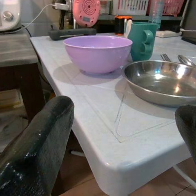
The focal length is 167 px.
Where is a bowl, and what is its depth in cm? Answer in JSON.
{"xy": [98, 51], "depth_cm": 28.9}
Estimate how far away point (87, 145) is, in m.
0.19
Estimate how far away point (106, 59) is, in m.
0.30
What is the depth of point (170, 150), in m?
0.18
